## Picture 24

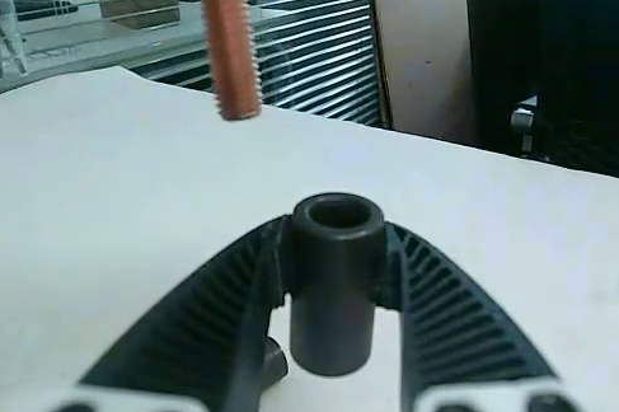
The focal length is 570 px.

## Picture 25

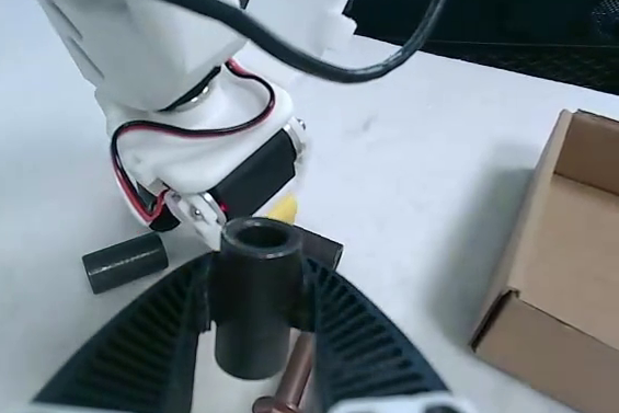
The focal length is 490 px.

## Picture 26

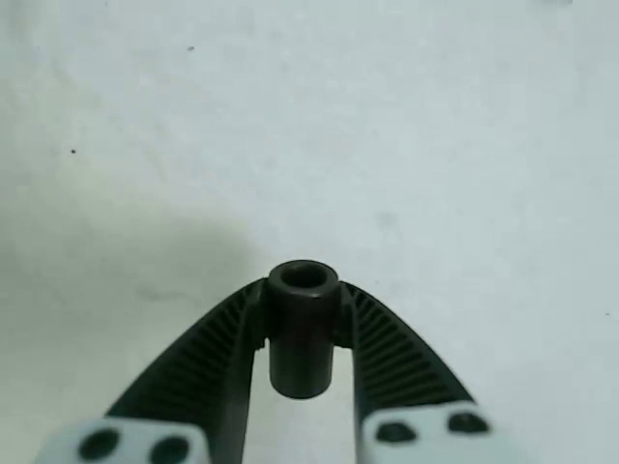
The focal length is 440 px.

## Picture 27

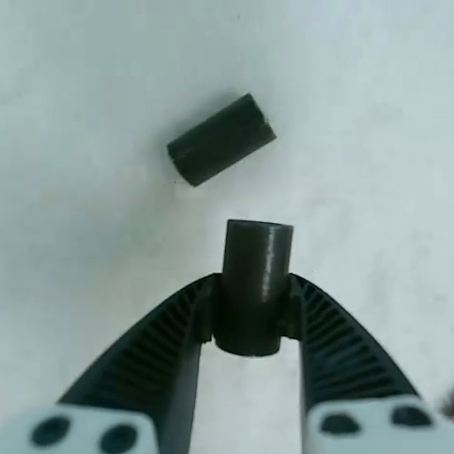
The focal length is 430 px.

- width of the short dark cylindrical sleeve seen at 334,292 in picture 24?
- 1.7 cm
